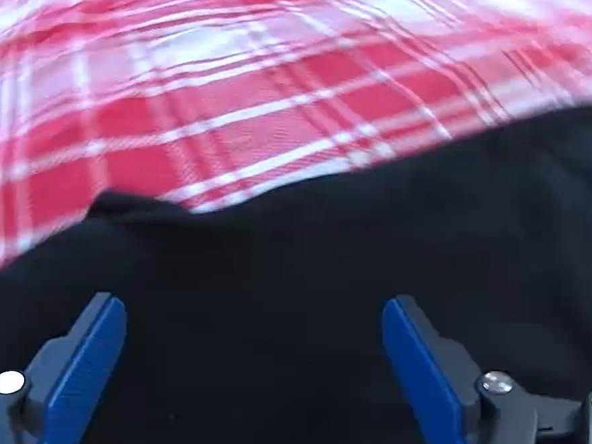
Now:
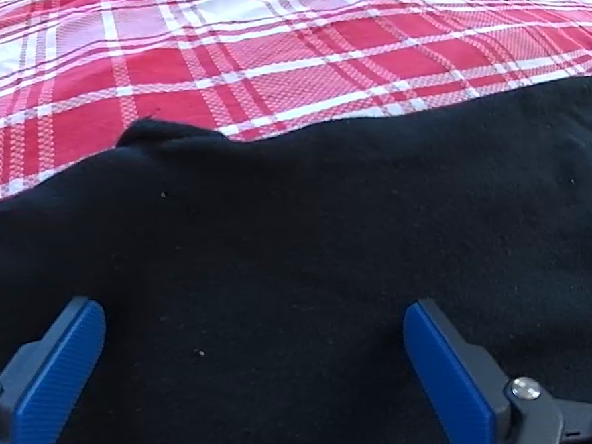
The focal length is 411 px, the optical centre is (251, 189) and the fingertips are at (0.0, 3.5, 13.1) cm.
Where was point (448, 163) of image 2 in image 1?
[406, 222]
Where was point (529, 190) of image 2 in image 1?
[494, 240]
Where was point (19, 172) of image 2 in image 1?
out of view
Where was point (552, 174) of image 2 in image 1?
[519, 222]
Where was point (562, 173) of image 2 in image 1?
[531, 218]
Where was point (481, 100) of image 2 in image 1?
[447, 145]
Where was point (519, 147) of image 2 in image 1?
[484, 194]
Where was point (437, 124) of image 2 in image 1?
[397, 179]
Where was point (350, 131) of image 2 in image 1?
[306, 195]
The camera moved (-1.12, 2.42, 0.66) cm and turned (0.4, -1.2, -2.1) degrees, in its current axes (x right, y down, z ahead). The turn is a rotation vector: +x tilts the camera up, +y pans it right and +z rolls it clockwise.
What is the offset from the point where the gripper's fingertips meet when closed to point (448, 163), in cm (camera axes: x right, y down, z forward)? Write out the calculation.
Match in image 1: (406, 222)
Lens distortion: significant, but it mostly cancels in the depth
Without the rotation = (406, 222) rotated by (-0.4, 1.2, 2.1) degrees = (415, 231)
Disparity in y = 231 − 163 = 68 px
Pixels from centre = 231 − 189 = 42 px
Depth = (focal length × move down − pixels from centre × move ahead) ÷ disparity = (411 × 2.42 − 42 × 0.66) ÷ 68 = (994.62 − 27.72) ÷ 68 = 966.9 ÷ 68 = 14.2 cm
Right of the camera ≈ 7.4 cm
Down from the camera ≈ -1.0 cm
From the fingertips = (right, down, depth) − fingertips = (7.4, -1.0, 14.2) − (0.0, 3.5, 13.1) = (7.4, -4.5, 1.1) cm
Between the fingers? no
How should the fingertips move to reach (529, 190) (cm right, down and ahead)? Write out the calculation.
Match in image 1: (494, 240)
Lens distortion: too large to triangulate
Depth ≈ 13.1 cm
Right of the camera ≈ 10.6 cm
Down from the camera ≈ 0.0 cm
From the fingertips = (right, down, depth) − fingertips = (10.6, 0.0, 13.1) − (0.0, 3.5, 13.1) = (10.6, -3.5, 0.0) cm
Between the fingers? no
